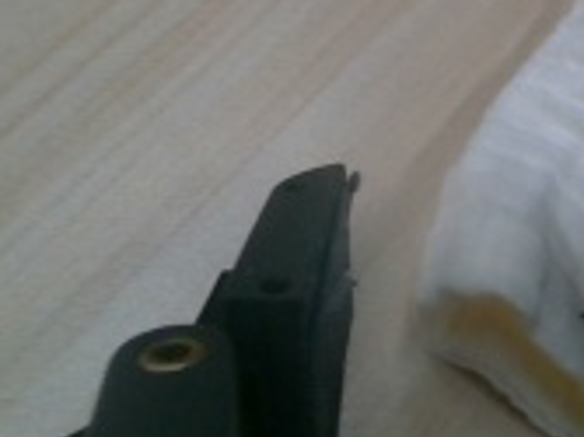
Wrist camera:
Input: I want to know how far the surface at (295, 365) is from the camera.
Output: Maybe 0.074 m.
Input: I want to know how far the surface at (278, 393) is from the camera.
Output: Maybe 0.074 m.
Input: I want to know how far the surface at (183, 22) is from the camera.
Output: Maybe 0.140 m.
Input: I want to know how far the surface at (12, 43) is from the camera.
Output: Maybe 0.134 m.
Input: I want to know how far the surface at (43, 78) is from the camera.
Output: Maybe 0.132 m.
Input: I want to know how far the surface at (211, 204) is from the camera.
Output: Maybe 0.126 m.
